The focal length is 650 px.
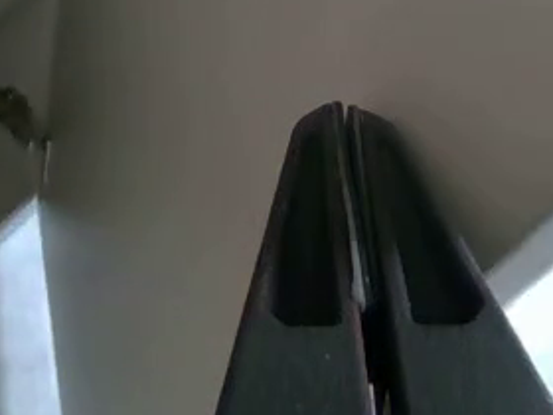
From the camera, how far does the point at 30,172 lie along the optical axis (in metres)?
0.628

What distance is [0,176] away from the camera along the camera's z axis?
0.631 m

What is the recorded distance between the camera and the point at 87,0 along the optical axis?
394mm

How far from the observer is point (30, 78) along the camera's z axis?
552mm

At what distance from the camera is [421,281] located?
87 millimetres

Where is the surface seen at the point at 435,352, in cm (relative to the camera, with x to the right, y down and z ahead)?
(1.9, 1.7, 7.6)

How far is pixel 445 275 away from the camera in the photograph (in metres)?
0.087

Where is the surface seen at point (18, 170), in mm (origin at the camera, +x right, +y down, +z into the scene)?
(-251, -36, 629)

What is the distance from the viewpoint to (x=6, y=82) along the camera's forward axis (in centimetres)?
56.6

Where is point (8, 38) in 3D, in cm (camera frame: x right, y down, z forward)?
(-22.1, -14.0, 52.6)

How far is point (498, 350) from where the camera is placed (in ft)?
0.249

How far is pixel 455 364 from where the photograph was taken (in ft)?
0.244
